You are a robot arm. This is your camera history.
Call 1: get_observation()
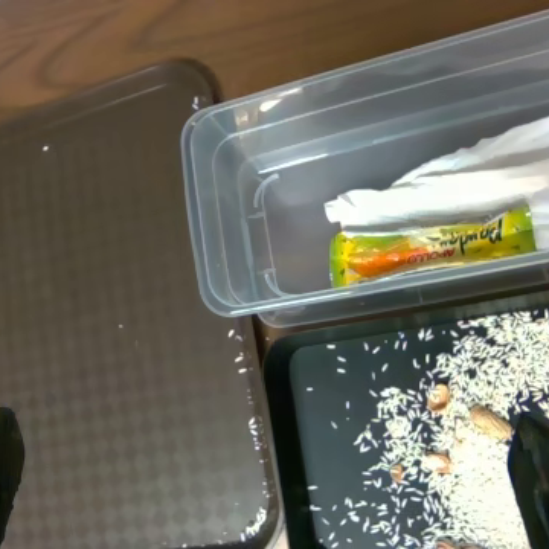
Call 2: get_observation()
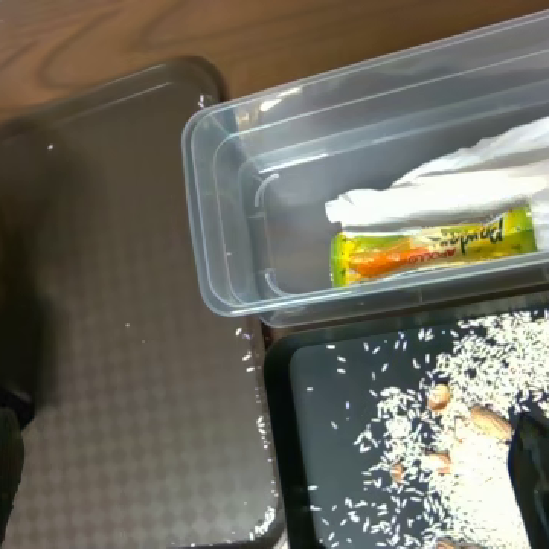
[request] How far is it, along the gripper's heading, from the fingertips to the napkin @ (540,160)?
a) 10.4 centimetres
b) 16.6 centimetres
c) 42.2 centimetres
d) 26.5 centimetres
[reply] d
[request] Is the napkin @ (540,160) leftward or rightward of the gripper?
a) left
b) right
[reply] b
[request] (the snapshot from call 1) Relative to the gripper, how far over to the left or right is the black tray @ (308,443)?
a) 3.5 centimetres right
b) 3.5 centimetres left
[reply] a
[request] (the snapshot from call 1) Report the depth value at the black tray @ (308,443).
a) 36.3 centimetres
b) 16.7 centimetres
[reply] a
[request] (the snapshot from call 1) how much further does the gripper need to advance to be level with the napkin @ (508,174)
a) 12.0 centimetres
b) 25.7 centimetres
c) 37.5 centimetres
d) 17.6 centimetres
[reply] b
